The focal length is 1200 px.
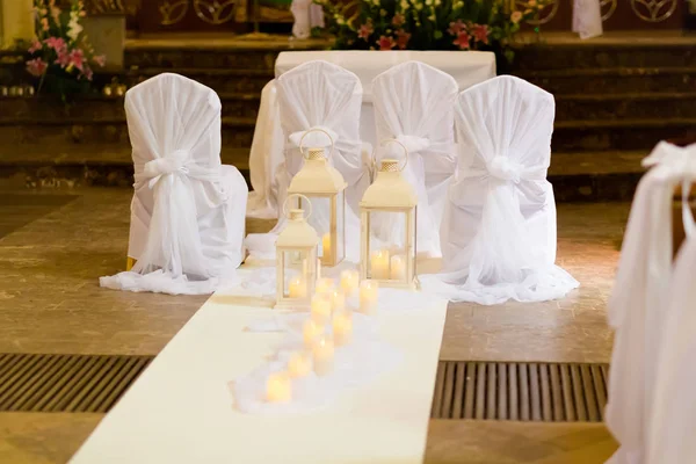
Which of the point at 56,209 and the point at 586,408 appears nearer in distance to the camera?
the point at 586,408

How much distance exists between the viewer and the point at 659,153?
346cm

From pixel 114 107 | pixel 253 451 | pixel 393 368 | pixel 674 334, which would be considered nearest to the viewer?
pixel 674 334

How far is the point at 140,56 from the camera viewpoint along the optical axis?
1062 centimetres

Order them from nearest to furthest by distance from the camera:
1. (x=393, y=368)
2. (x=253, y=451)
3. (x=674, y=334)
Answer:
1. (x=674, y=334)
2. (x=253, y=451)
3. (x=393, y=368)

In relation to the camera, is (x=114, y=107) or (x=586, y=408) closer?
(x=586, y=408)

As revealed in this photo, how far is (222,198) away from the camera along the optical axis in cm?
616

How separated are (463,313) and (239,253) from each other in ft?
4.61

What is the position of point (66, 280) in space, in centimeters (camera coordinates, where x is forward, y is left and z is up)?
(625, 146, -25)

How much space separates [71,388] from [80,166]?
4.79m

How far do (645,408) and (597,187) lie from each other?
17.1 ft

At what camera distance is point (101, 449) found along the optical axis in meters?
3.89

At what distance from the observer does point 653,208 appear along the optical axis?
3.34 meters

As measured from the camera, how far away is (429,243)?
672 cm

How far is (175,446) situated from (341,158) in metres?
3.17

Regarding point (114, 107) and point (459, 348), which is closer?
point (459, 348)

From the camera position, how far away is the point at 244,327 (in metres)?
5.23

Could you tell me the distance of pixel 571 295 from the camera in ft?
19.3

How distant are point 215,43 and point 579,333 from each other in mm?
6489

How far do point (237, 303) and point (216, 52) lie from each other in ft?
17.6

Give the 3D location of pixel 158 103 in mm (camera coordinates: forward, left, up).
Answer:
(6023, 951, 643)

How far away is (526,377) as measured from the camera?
185 inches

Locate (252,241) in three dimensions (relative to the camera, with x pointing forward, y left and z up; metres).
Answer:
(6.83, 0.54, -0.06)
